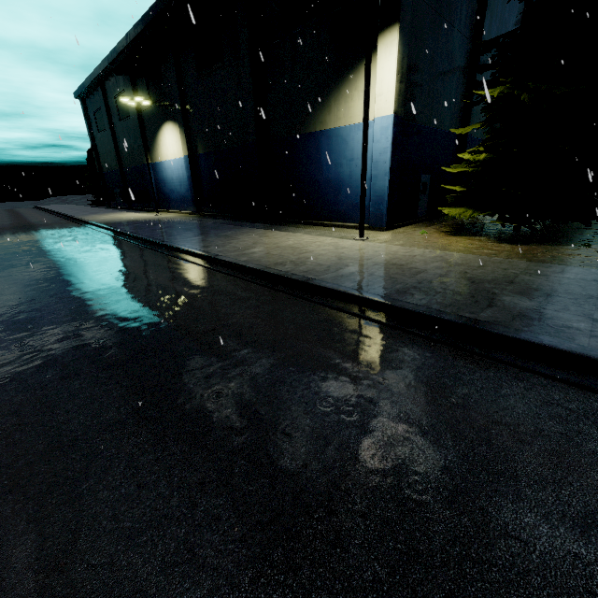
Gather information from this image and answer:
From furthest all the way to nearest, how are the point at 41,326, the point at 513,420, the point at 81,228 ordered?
the point at 81,228 → the point at 41,326 → the point at 513,420

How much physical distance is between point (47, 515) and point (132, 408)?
4.22 ft

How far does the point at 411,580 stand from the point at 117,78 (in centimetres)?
4691

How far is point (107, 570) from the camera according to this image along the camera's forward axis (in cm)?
215

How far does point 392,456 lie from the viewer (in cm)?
296

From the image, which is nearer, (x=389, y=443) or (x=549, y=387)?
(x=389, y=443)

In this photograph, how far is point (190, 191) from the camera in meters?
28.4

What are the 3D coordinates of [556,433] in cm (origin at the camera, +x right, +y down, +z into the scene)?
(271, 141, 315)

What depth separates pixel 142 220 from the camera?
23281 millimetres

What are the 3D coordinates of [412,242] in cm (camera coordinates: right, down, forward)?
(471, -234, 1240)

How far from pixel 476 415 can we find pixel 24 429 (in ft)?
17.1

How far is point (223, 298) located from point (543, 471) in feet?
20.7

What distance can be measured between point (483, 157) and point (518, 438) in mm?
12630

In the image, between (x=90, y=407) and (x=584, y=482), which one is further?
(x=90, y=407)

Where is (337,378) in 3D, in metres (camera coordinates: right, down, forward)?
(0.54, 1.11, 4.16)

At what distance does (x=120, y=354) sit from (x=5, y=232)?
25618 millimetres

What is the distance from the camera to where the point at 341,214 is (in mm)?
17578

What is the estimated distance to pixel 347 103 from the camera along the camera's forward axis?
15.4 meters

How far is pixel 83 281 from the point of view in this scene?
29.8 ft

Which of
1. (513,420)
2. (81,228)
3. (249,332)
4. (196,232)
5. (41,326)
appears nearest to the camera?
(513,420)

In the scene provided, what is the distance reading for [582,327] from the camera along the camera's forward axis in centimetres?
473

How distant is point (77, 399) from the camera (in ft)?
12.9
